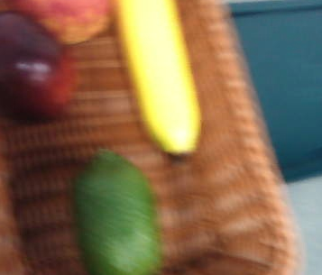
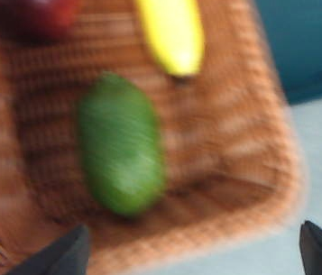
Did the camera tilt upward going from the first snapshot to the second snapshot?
no
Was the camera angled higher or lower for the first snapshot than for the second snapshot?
higher
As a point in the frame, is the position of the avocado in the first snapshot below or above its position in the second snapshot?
below
